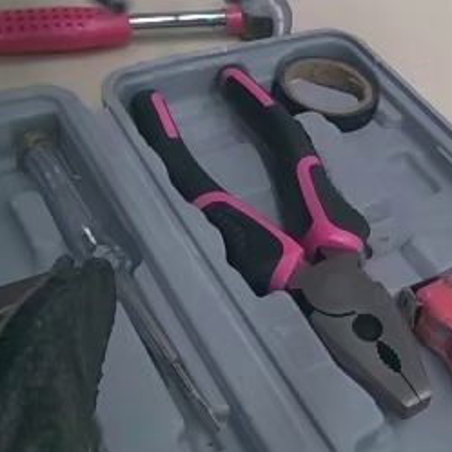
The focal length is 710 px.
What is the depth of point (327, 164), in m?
0.264
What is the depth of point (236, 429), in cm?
18.5
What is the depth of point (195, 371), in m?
0.195
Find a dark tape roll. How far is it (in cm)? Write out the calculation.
Position in the image: (300, 78)
Opposite edges: (278, 72), (376, 106)
Size in the image = sqrt((376 - 278)**2 + (106 - 72)**2) = 104 px
True size ~ 4.4 cm
Depth = focal length * true size / size in the image = 710 * 4.4 / 104 = 30.0 cm
